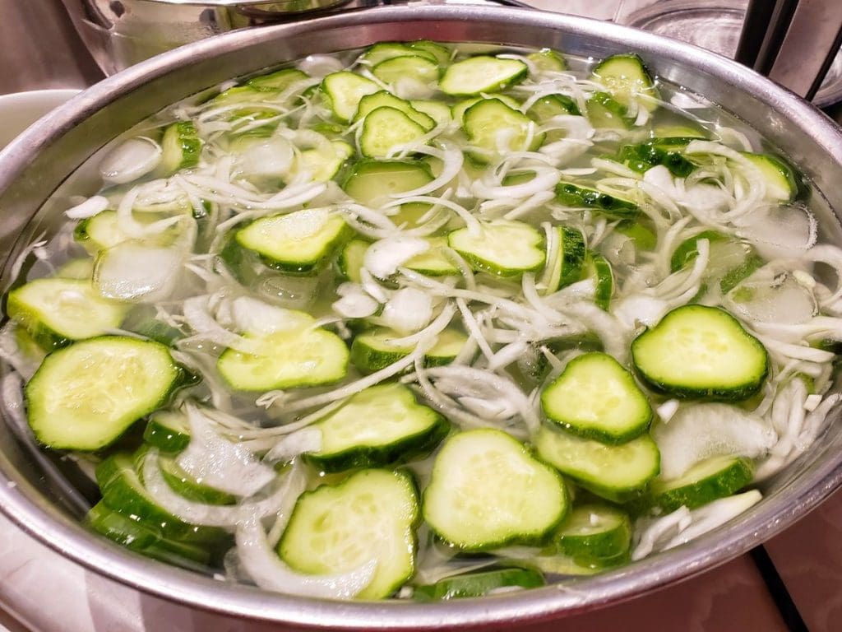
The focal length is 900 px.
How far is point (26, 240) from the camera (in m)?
0.363
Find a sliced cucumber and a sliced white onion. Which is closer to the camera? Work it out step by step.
Sliced cucumber: pixel (98, 390), depth ≈ 28.8 cm
Sliced white onion: pixel (289, 578), depth ≈ 25.4 cm
Comparison: 25.4 < 28.8
Closer: sliced white onion
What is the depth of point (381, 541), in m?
0.260
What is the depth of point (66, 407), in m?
0.285
